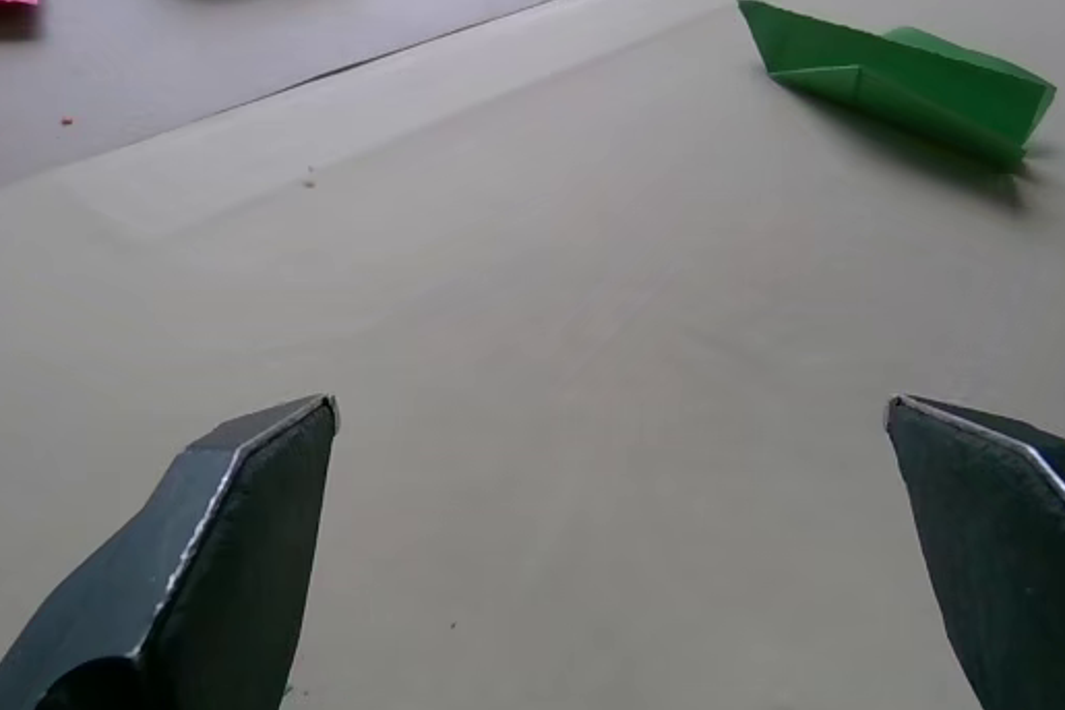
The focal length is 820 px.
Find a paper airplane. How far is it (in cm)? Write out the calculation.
Pixel: (898, 75)
Opposite edges: (740, 14), (1036, 127)
Span in the image = √((1036 − 740)² + (127 − 14)²) = 317 px
Physical span ≈ 13.6 cm
Distance from the camera = focal length × physical span / span in the image = 820 × 13.6 / 317 = 35.2 cm
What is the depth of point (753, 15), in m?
0.370
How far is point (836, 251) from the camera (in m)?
0.285
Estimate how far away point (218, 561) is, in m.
0.066
